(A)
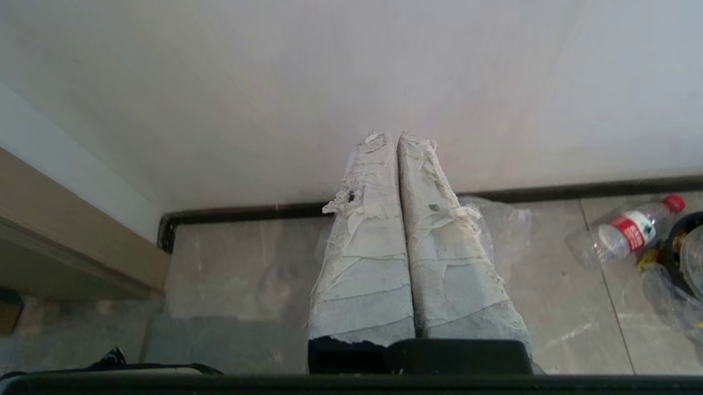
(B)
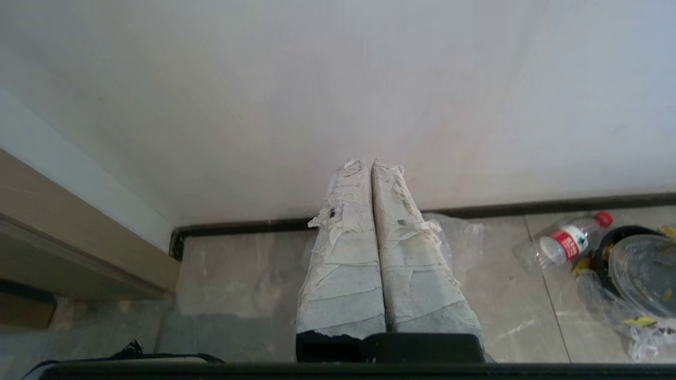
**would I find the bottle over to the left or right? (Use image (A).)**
Right.

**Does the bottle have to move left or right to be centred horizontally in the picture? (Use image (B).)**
Left.

